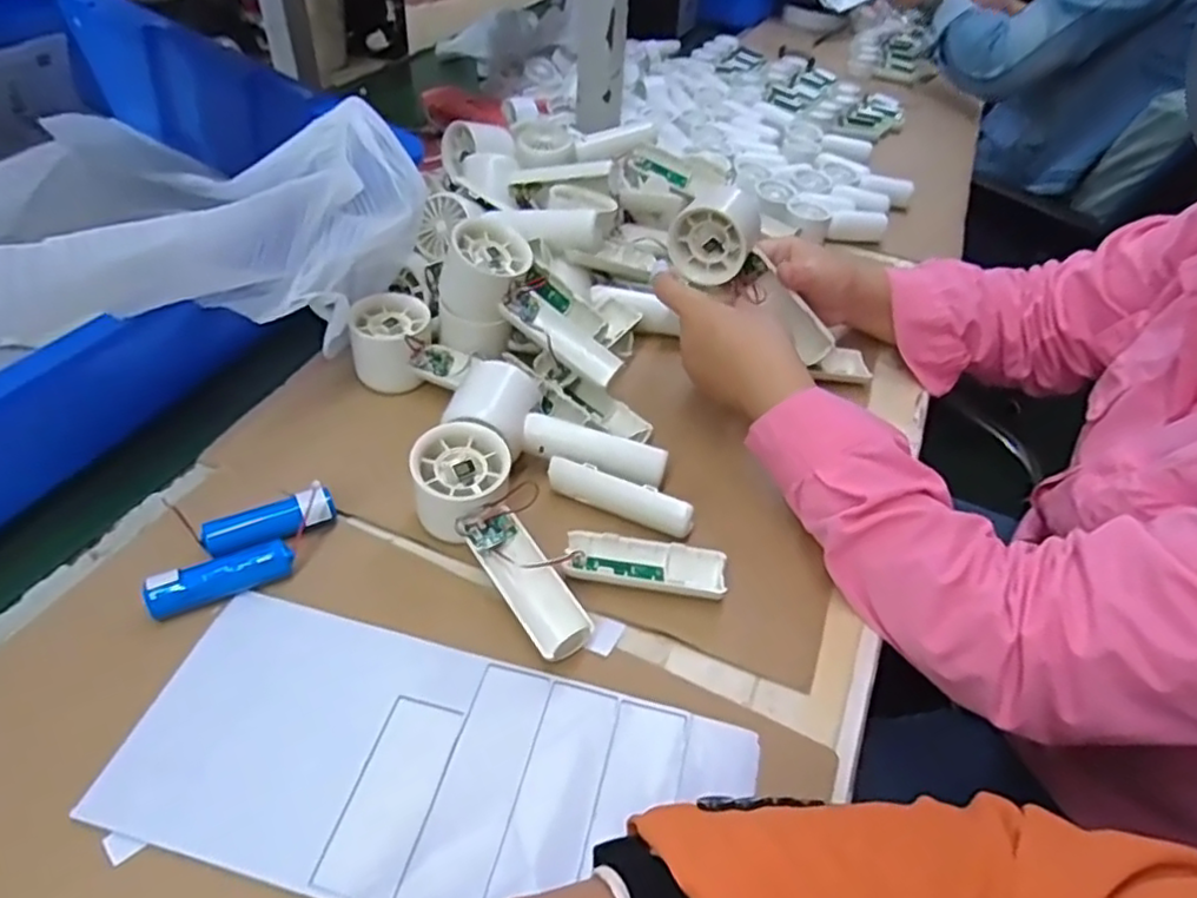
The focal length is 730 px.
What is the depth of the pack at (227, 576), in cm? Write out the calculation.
Endpoints: (143, 603), (293, 553)
Physical span ≈ 8.8 cm
Span in pixels = √((293 - 143)² + (603 - 553)²) = 158 px
Distance = focal length · physical span / span in pixels = 730 · 8.8 / 158 = 40.7 cm
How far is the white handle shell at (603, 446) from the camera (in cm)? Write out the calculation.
Endpoints: (522, 429), (665, 470)
Physical span ≈ 9.8 cm
Span in pixels = √((665 - 522)² + (470 - 429)²) = 149 px
Distance = focal length · physical span / span in pixels = 730 · 9.8 / 149 = 48.0 cm
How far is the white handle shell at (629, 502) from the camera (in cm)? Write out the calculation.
Endpoints: (548, 469), (693, 524)
Physical span ≈ 9.9 cm
Span in pixels = √((693 - 548)² + (524 - 469)²) = 155 px
Distance = focal length · physical span / span in pixels = 730 · 9.9 / 155 = 46.6 cm
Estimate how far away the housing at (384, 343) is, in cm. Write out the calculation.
Endpoints: (389, 292), (389, 394)
Physical span ≈ 7.5 cm
Span in pixels = 394 - 292 = 102 px
Distance = focal length · physical span / span in pixels = 730 · 7.5 / 102 = 53.7 cm
